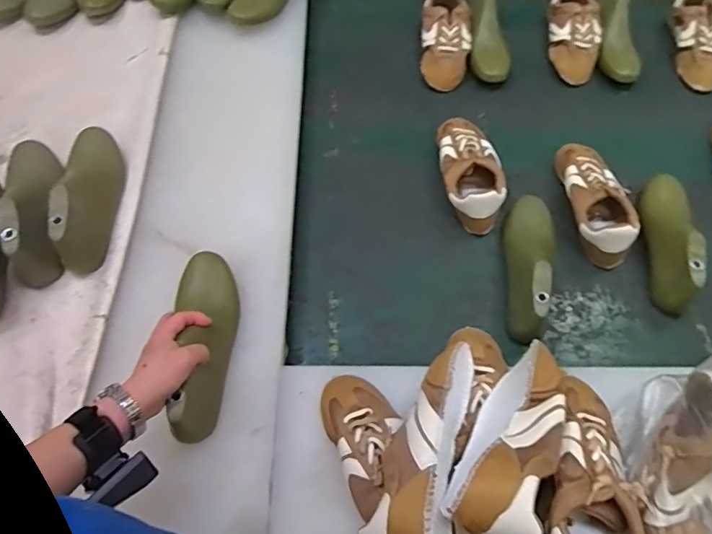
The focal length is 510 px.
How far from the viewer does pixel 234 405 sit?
0.621 meters

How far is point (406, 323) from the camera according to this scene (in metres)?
0.733

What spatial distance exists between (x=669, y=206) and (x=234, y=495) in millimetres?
726

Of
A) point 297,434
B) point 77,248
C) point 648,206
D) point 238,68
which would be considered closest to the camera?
point 297,434

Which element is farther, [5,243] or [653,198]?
[653,198]

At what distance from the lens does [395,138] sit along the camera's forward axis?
2.918 ft

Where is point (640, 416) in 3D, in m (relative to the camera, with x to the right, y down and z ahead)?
(0.330, 0.173, 0.590)

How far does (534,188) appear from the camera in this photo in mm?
857

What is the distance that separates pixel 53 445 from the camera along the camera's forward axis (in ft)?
1.502

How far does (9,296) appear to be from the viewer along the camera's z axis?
0.687m

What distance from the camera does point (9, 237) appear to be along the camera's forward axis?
2.104ft

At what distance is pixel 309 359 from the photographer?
2.297 feet

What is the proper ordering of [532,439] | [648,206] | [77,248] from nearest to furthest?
[532,439] < [77,248] < [648,206]

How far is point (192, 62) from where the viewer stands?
894mm

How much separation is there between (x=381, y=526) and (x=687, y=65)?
1.007 m

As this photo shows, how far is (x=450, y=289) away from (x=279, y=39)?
22.54 inches

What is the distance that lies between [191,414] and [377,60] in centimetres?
72.9

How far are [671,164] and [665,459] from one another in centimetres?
60.7

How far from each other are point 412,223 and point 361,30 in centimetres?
45.2

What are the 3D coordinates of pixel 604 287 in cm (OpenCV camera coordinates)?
(37.4, 3.1, 76.7)

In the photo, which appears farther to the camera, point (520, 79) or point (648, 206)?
point (520, 79)

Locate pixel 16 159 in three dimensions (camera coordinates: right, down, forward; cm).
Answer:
(-49.1, -15.5, 75.3)

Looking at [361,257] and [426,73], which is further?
[426,73]
